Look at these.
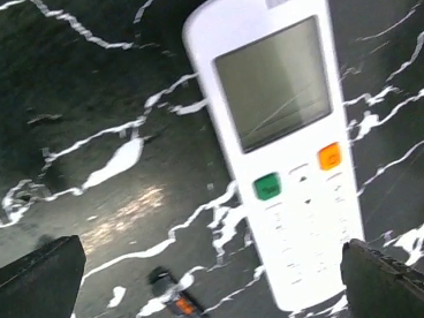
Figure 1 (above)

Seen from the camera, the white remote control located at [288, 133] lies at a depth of 15.8 cm.
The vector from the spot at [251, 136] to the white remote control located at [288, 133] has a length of 1.4 cm.
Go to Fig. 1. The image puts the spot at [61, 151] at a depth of 15.5 cm.
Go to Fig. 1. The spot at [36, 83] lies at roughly 14.3 cm from the camera.
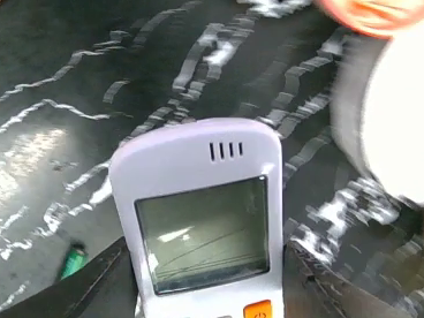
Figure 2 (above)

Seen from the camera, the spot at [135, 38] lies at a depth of 24.5 cm.
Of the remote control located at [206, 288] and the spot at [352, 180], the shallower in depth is the remote control located at [206, 288].
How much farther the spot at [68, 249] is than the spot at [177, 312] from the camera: 13.1 cm.
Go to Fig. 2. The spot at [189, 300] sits 13.5 cm from the camera.
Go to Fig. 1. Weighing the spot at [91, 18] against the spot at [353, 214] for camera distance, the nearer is the spot at [91, 18].
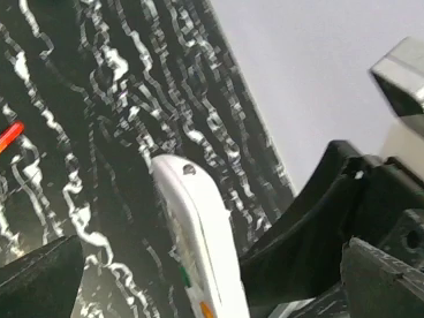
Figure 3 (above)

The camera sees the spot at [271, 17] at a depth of 76.3 cm.
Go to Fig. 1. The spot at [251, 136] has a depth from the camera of 15.4 cm.
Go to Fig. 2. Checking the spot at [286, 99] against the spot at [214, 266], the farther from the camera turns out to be the spot at [286, 99].
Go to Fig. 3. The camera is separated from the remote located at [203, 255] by 17.2 cm.
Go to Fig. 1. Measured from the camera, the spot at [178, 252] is 19.2 cm away.
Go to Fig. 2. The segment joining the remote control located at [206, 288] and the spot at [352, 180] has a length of 23.1 cm.
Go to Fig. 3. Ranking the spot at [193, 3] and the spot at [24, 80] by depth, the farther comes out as the spot at [193, 3].
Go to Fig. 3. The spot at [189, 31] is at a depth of 68.2 cm.
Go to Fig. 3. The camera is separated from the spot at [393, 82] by 19.4 cm.
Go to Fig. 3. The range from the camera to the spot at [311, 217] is 24.0 cm.
